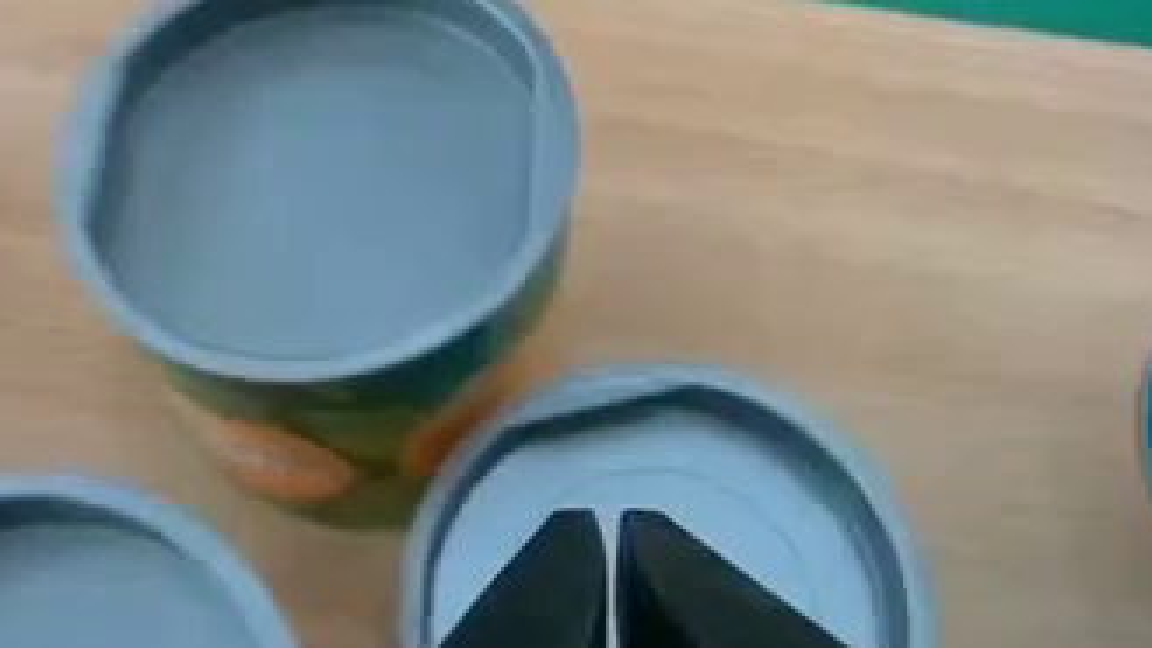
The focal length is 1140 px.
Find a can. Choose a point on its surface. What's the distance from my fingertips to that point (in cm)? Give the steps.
Where the fingertips would meet: pixel (611, 559), depth ≈ 11.0 cm
Can: pixel (313, 187), depth ≈ 14.2 cm
Forward = object depth - fingertip depth = 14.2 - 11.0 = 3.2 cm
Right of the fingertips ≈ -3.4 cm
Down from the fingertips ≈ -4.1 cm
Distance = √(forward² + right² + down²) = √(3.2² + (-3.4)² + (-4.1)²) = 6.2 cm
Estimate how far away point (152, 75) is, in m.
0.147
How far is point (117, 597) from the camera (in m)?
0.120
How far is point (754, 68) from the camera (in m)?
0.211
